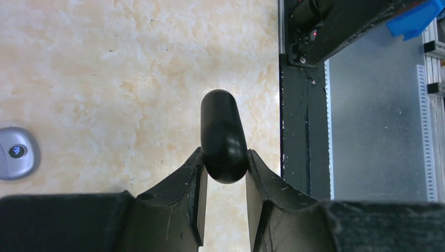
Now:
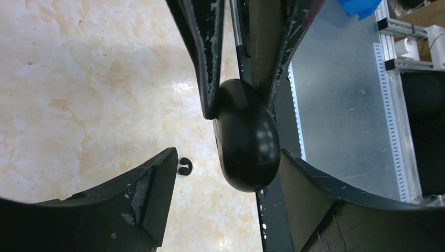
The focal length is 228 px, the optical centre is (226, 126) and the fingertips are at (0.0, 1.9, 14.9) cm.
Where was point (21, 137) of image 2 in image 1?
[96, 109]
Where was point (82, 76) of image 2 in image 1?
[147, 66]
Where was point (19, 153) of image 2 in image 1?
[93, 121]
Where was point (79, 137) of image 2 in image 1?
[138, 116]
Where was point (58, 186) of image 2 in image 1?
[117, 154]
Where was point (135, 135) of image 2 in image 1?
[182, 121]
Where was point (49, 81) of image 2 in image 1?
[122, 66]
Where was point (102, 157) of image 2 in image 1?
[154, 135]
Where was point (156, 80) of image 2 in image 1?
[206, 76]
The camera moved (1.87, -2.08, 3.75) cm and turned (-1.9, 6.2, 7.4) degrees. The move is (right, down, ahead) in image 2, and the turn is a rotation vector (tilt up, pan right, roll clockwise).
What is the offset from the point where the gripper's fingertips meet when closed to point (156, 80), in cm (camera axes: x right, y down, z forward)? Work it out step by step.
Match in image 1: (206, 76)
Lens distortion: small
With the camera's turn undone = (206, 76) rotated by (1.9, -6.2, -7.4) degrees = (174, 72)
Shift in x = 174 - 156 = 18 px
Pixels from centre = 174 - 226 = -52 px
Depth = (focal length * move right - pixels from centre * move ahead) / shift = (228 * 1.87 - (-52) * 3.75) / 18 = (426.36 - (-195)) / 18 = 621.36 / 18 = 34.5 cm
Right of the camera = (x - centre x) * depth / focal length = (156 - 226) * 34.5 / 228 = -10.6 cm
Down from the camera = (y - centre y) * depth / focal length = (80 - 126) * 34.5 / 228 = -7.0 cm
Offset = (right, down, depth) - fingertips = (-10.6, -7.0, 34.5) - (0.0, 1.9, 14.9) = (-10.6, -8.9, 19.6) cm
Between the fingers? no
